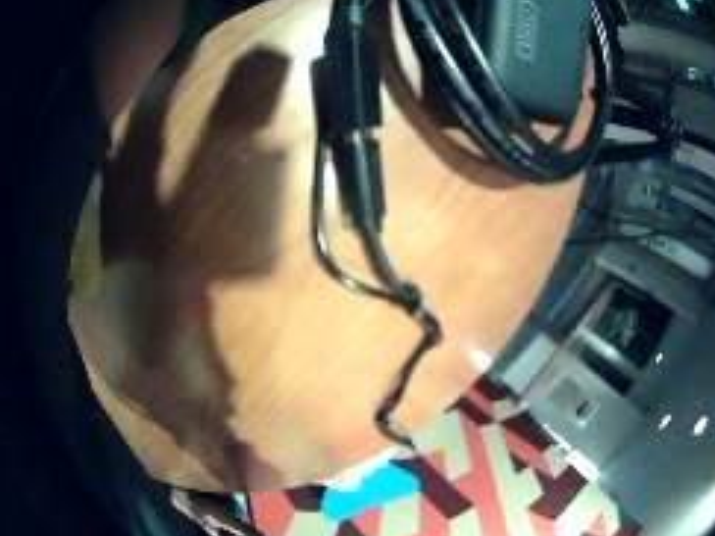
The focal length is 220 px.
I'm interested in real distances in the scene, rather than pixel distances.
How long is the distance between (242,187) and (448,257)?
101 millimetres

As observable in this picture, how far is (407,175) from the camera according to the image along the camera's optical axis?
84 mm

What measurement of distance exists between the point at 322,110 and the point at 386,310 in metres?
0.097

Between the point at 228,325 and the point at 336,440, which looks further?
the point at 336,440

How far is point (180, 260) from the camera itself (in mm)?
72

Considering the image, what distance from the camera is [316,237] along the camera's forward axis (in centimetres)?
8.2

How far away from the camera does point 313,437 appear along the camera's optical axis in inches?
6.57

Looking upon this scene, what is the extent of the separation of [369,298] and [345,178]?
0.059 metres

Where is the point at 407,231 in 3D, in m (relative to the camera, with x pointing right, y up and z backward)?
(0.022, 0.016, -0.097)

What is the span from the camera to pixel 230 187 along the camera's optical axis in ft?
0.218

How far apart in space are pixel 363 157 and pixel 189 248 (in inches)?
2.79

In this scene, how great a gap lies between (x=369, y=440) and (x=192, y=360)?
19.8 cm

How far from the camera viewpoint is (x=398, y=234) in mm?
96

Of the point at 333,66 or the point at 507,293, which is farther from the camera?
the point at 507,293

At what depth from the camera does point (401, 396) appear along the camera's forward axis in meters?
0.163

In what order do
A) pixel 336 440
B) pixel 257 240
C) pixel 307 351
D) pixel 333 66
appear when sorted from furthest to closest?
pixel 336 440, pixel 307 351, pixel 257 240, pixel 333 66

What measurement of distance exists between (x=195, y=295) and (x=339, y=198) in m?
0.072

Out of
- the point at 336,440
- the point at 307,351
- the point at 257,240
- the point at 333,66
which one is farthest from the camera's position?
the point at 336,440

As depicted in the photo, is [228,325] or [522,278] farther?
[522,278]

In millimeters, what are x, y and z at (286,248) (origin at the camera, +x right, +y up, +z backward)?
(-27, 7, -84)

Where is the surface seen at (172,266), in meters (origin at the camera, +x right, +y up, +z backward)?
(-0.073, -0.002, -0.072)

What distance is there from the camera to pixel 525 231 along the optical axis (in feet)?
0.413

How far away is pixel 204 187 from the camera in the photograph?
6.3cm
